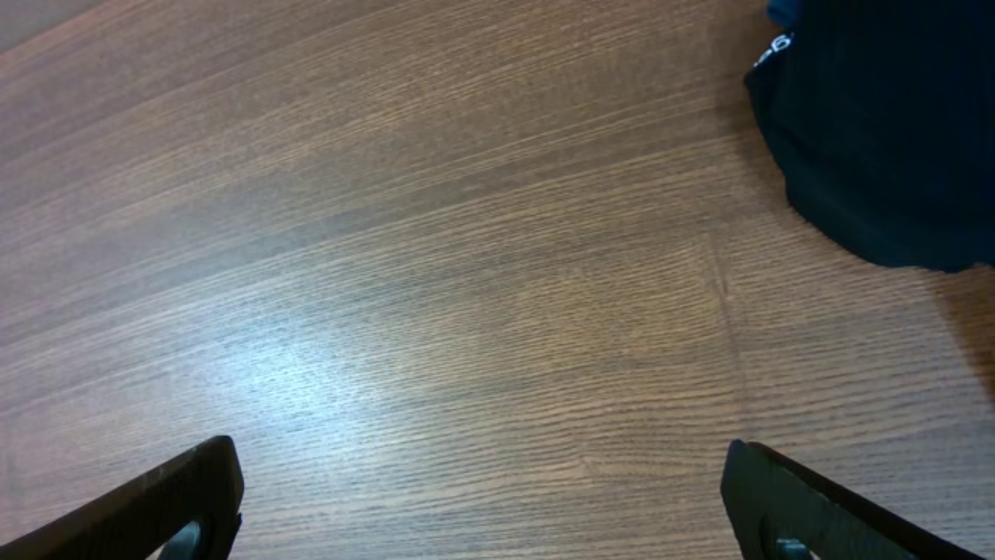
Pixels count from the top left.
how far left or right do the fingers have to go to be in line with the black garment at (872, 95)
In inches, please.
right: 6.0 inches

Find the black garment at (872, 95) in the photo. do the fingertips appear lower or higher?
lower

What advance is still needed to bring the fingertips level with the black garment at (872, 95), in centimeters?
~14.2 centimeters

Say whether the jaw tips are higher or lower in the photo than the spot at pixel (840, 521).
higher

